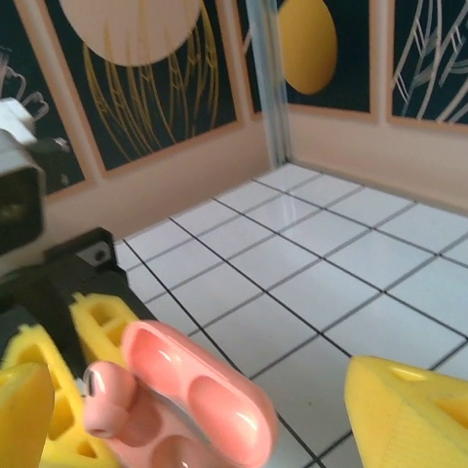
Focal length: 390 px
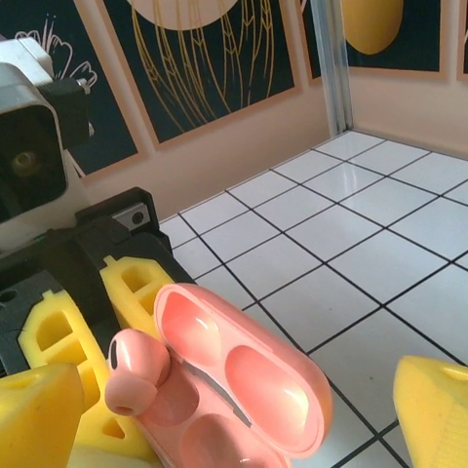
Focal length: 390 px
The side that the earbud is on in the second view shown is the left.
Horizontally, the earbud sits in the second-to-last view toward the left.
